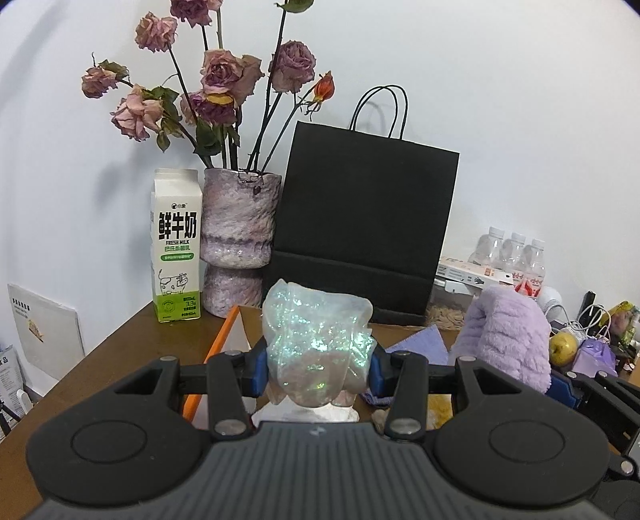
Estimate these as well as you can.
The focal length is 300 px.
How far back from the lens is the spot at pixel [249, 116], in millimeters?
Around 492 millimeters.
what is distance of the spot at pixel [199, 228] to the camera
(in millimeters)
About 414 millimeters.
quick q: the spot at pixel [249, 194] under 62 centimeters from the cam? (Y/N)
Y
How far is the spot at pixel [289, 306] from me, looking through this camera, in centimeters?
The camera is 13.8 centimeters from the spot at pixel [289, 306].
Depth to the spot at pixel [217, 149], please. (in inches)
I'd estimate 15.6 inches.
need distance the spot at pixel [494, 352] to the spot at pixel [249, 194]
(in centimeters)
Close to 37.3 centimeters.
